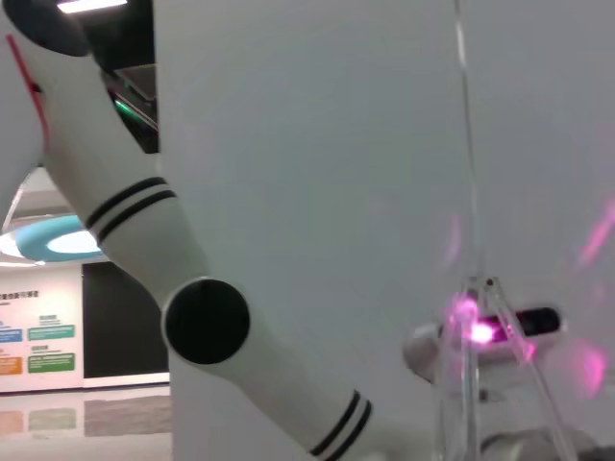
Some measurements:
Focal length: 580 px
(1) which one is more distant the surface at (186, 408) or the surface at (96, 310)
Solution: surface at (96, 310)
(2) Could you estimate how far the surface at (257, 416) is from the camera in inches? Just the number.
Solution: 27.1
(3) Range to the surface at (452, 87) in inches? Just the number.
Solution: 27.4
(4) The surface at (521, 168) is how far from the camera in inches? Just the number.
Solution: 26.6
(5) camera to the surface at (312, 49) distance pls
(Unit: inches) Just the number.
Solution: 28.6
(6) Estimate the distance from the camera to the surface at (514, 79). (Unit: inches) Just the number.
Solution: 27.0
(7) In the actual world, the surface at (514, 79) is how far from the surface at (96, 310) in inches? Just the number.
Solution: 234.8
